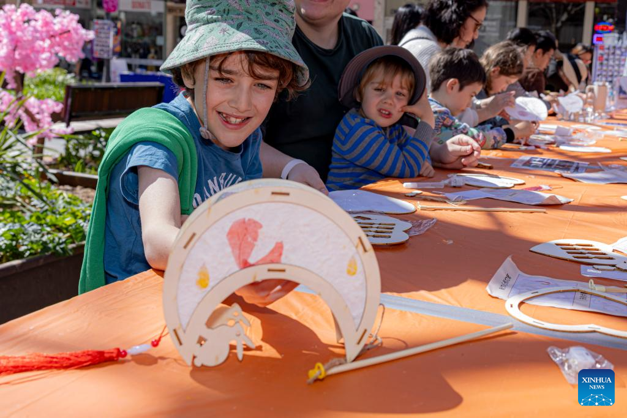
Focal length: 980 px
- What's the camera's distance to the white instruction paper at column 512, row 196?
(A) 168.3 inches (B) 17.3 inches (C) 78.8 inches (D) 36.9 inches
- (C) 78.8 inches
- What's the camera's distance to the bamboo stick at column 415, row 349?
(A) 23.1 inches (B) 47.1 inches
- (B) 47.1 inches
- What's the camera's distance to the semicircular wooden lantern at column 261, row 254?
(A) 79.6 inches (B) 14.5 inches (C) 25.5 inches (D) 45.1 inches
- (D) 45.1 inches
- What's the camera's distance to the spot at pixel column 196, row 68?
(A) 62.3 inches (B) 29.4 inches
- (A) 62.3 inches
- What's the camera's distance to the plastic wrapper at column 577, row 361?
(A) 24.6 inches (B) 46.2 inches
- (B) 46.2 inches
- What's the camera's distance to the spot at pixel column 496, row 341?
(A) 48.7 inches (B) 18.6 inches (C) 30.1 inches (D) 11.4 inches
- (A) 48.7 inches
